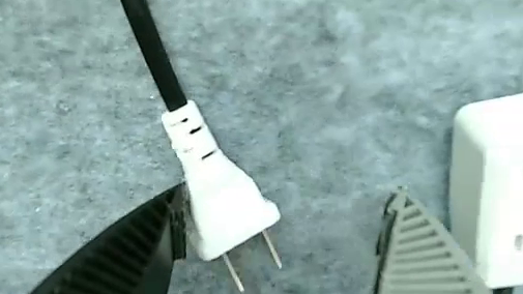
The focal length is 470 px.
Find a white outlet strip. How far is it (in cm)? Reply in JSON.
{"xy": [501, 188], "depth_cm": 10.6}
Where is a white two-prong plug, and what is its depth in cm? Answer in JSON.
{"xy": [222, 206], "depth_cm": 12.1}
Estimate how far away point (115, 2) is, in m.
0.110
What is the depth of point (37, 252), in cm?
14.1
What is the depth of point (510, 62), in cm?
11.5
